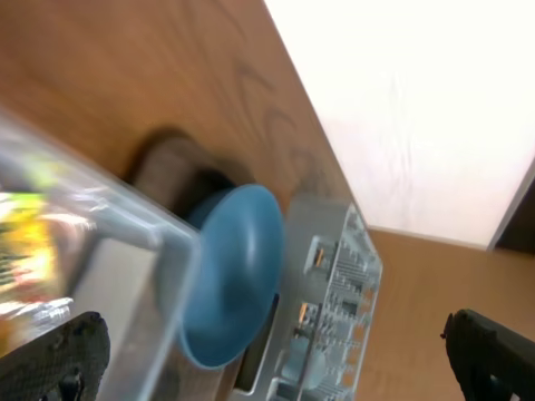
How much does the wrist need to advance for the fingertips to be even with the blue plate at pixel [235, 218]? ~317mm
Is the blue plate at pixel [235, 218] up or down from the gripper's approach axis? down
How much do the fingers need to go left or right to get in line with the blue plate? 47mm to the left
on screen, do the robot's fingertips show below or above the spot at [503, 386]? above
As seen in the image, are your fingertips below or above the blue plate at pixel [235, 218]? below
